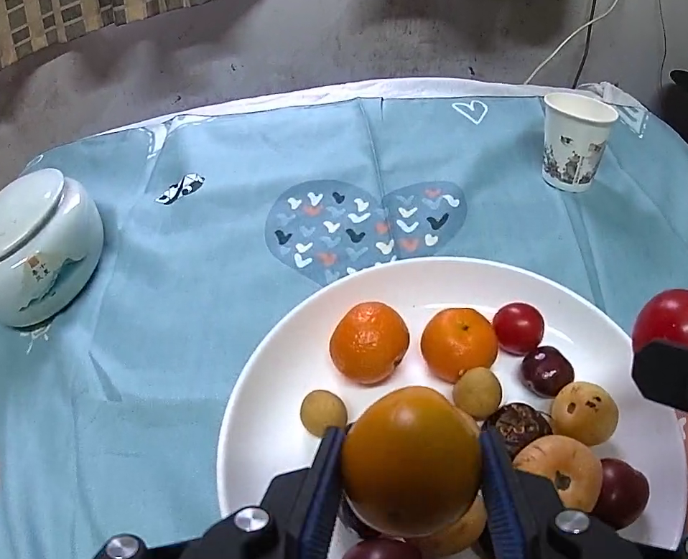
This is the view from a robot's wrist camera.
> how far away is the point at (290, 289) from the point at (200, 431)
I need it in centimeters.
12 centimeters
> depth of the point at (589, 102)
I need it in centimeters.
35 centimeters
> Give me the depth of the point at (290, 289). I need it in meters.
0.32 meters
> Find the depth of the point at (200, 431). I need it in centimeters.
24 centimeters
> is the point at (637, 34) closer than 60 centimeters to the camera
No
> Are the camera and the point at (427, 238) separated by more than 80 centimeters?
No
